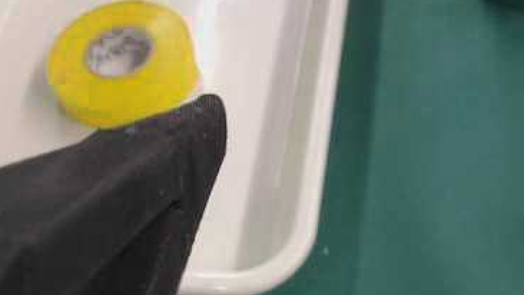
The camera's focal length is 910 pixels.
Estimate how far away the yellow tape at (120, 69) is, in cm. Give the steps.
Physical span ≈ 7.4 cm
Opposite edges: (51, 87), (189, 39)
Apparent span = √((189 - 51)² + (87 - 39)²) = 146 px
Depth = focal length × physical span / apparent span = 910 × 7.4 / 146 = 46.1 cm
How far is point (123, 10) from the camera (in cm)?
49.8
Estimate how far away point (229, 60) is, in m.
0.503
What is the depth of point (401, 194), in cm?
44.4
